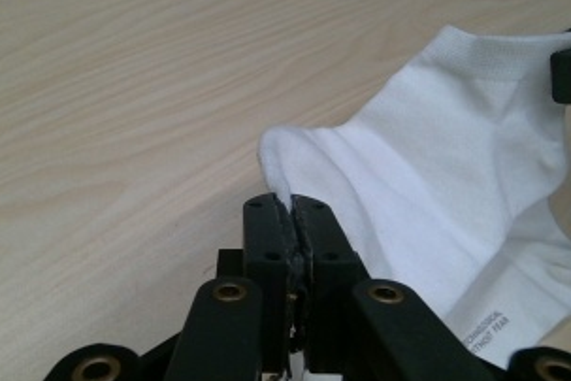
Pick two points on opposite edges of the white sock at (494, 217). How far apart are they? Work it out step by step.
True size ≈ 13.6 cm
Opposite edges: (406, 66), (555, 321)
Size in the image = √((555 - 406)² + (321 - 66)²) = 295 px
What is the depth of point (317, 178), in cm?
14.0
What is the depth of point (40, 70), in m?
0.228
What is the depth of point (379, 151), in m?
0.172
